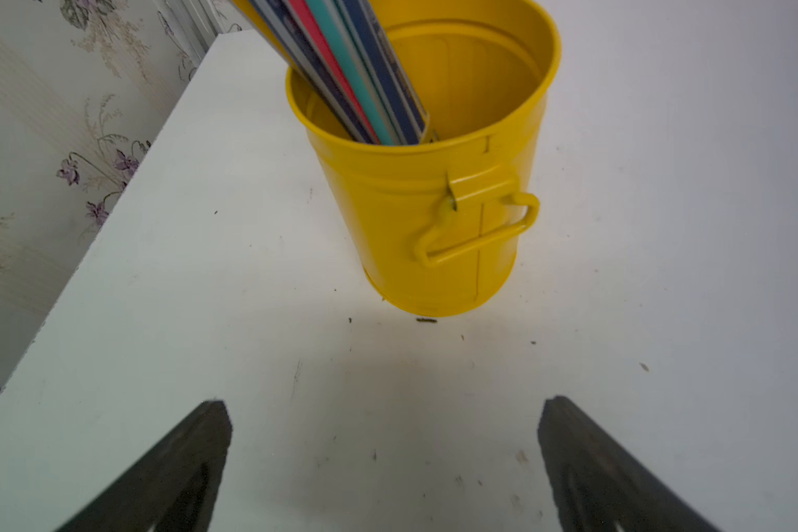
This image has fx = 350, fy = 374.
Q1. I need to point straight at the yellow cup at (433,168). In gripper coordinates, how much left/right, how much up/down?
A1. right: 14 millimetres; up: 54 millimetres

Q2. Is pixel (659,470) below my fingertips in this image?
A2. yes

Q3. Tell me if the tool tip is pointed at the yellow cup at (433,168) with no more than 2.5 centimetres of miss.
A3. no

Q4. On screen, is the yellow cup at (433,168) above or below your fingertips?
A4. above

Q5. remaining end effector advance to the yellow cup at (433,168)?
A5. 33 millimetres

